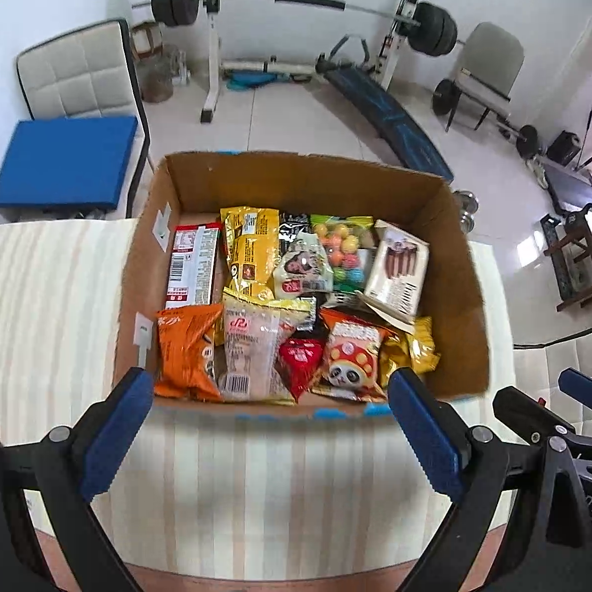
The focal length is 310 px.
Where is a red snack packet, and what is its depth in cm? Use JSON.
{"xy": [298, 356], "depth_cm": 28.8}
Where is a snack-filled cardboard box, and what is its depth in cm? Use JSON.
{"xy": [192, 185], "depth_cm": 33.3}
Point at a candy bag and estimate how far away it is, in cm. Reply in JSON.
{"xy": [251, 230], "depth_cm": 33.4}
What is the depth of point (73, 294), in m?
0.341
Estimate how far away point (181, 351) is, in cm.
27.1
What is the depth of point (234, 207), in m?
0.361
